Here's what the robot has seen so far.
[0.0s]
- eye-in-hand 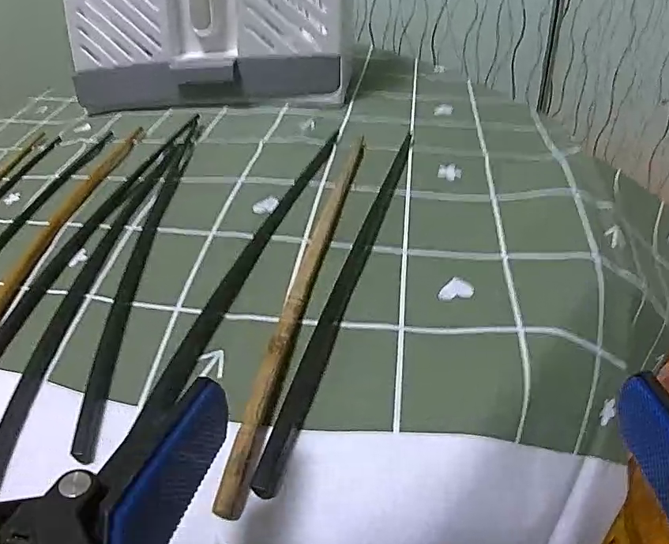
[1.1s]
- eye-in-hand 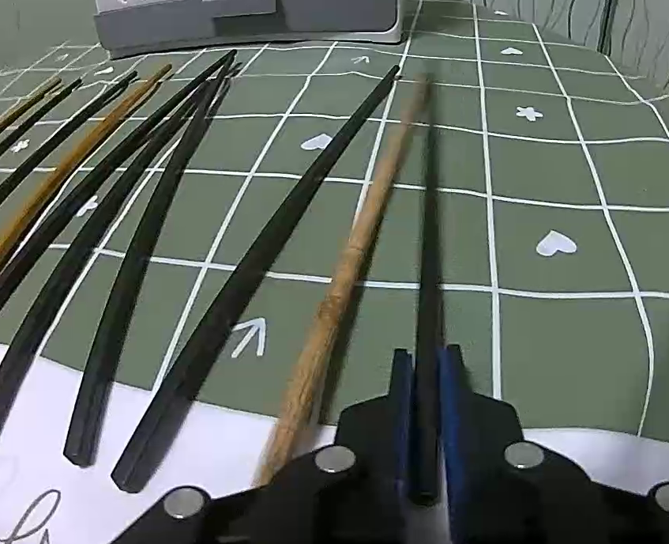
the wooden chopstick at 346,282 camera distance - 15.1 cm
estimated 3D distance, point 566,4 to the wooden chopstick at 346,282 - 56.1 cm
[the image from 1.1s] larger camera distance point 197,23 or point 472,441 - Point 197,23
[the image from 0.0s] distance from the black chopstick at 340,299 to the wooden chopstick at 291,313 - 2.2 cm
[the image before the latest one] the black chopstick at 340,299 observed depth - 20.6 cm
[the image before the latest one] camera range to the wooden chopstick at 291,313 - 19.9 cm
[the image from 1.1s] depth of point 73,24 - 76.0 cm
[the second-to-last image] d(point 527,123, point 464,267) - 18.1 cm
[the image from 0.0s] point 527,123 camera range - 33.3 cm
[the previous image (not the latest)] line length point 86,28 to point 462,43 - 48.8 cm
